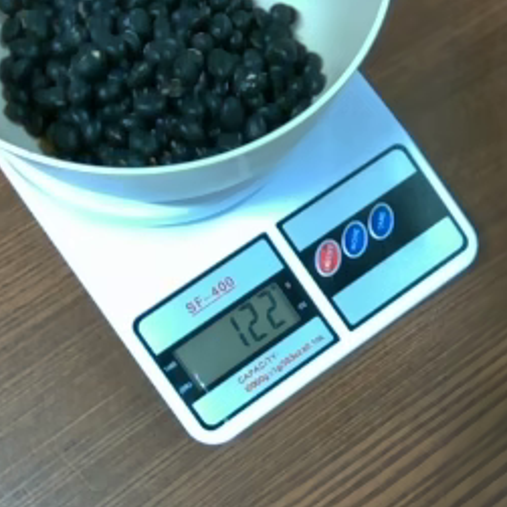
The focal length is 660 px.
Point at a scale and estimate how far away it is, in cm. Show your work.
Location: (247, 281)
Edge pixels: (99, 305), (383, 105)
Size in the image = √((383 − 99)² + (305 − 105)²) = 347 px
True size ≈ 14.9 cm
Distance = focal length × true size ÷ size in the image = 660 × 14.9 ÷ 347 = 28.3 cm
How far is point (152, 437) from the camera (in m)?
0.280
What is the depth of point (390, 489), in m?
0.286
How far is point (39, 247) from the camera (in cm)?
28.8
